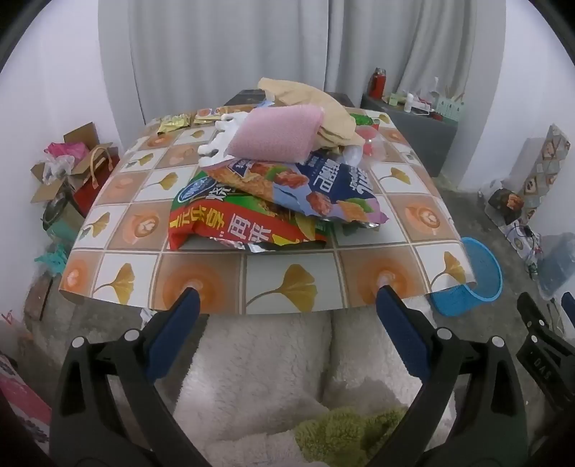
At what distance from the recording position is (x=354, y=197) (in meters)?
0.232

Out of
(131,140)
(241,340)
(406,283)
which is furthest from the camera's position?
(131,140)

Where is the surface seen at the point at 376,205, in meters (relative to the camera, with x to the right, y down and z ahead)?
(0.098, -0.027, 0.234)

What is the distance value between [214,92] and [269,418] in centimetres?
136.3

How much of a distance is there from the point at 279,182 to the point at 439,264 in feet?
0.717

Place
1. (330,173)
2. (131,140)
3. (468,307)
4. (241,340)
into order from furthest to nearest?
(131,140)
(468,307)
(330,173)
(241,340)

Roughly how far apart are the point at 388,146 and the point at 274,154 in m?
0.330

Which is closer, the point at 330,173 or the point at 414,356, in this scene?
the point at 414,356

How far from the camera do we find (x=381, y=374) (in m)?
0.182

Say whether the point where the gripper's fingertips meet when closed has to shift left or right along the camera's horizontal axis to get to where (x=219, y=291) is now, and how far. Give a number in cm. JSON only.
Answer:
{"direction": "left", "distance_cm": 6.8}

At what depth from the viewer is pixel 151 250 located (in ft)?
0.763

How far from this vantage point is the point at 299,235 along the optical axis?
0.227 metres

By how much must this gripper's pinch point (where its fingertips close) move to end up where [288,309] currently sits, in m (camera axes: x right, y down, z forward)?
(-0.001, 0.041, 0.067)

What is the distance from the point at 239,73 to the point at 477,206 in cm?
168.8

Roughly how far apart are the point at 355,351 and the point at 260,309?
0.115 m

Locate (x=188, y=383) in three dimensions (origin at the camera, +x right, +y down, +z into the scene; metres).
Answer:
(-0.097, 0.149, 0.159)

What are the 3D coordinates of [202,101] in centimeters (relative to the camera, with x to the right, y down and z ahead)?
(-50.8, -74.3, 106.2)

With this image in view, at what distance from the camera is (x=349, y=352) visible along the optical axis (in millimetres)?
209

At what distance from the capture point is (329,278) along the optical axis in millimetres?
219

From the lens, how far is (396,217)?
281 millimetres

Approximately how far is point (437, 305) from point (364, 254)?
0.660 metres

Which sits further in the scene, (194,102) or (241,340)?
(194,102)

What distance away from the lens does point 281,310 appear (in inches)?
7.76

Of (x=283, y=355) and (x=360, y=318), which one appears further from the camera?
(x=360, y=318)

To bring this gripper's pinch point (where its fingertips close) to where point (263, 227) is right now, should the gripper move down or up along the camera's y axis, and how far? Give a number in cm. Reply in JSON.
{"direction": "up", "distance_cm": 3.6}

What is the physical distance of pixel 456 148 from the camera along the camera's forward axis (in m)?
1.088

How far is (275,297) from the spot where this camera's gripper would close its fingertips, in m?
0.081
